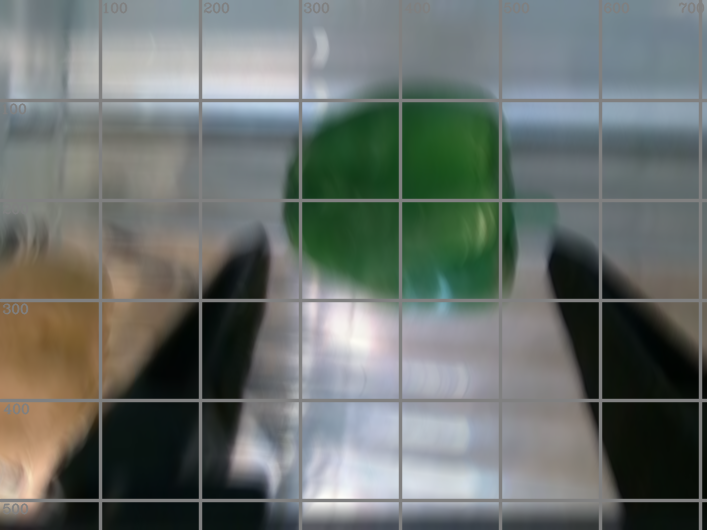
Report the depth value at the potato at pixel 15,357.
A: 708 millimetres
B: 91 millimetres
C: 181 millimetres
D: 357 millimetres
C
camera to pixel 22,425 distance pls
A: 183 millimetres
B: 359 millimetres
A
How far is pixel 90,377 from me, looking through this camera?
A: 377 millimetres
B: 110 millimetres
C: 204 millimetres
C
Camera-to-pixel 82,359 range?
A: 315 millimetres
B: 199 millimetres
B
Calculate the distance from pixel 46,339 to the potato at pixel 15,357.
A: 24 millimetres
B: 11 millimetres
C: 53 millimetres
B
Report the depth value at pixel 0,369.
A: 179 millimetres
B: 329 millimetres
A
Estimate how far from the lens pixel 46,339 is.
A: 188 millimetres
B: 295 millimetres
A
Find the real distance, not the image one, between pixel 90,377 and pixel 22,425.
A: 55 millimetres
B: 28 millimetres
B
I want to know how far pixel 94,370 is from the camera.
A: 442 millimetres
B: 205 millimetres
B
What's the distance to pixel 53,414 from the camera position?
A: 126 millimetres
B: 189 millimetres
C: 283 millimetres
B
